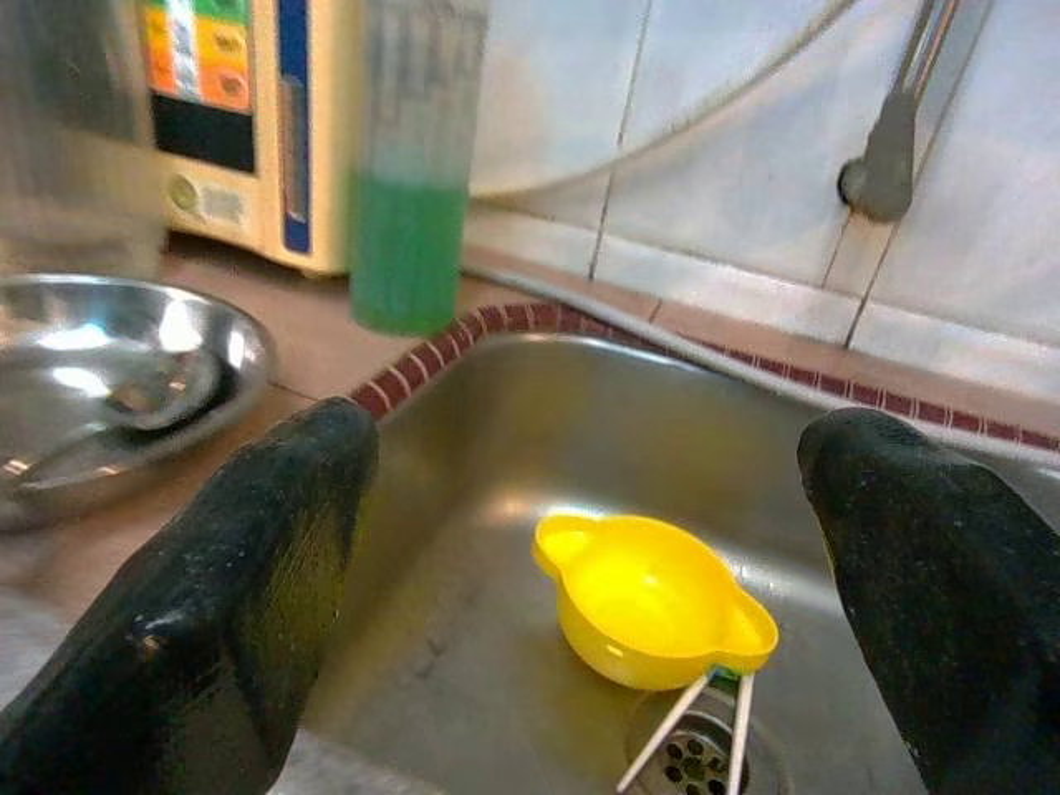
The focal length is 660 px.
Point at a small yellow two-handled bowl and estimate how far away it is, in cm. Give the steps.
Pixel: (651, 605)
Edges: (557, 601), (764, 606)
Span in pixels = √((764 − 557)² + (606 − 601)²) = 207 px
Actual span ≈ 11.4 cm
Depth = focal length × actual span / span in pixels = 660 × 11.4 / 207 = 36.3 cm
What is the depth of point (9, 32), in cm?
28.6
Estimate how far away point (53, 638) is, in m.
0.151
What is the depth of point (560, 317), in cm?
42.7
